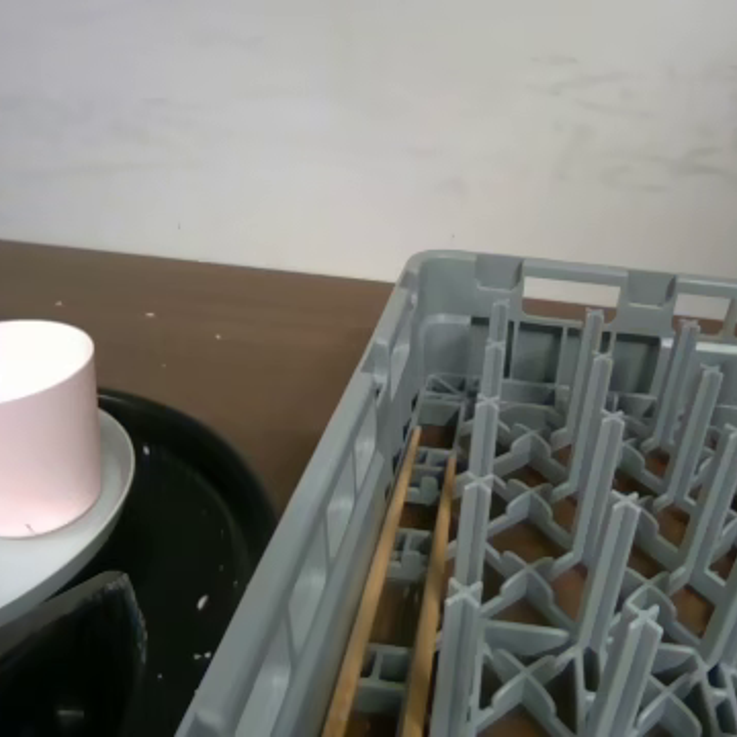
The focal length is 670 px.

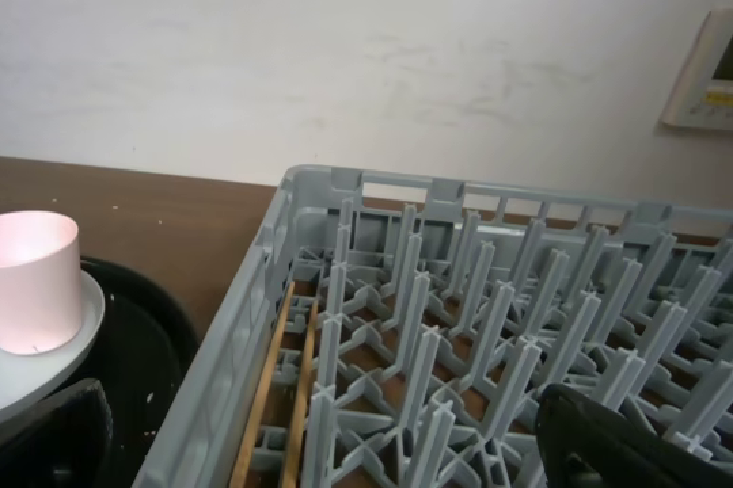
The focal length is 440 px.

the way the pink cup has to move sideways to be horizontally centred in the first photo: right.
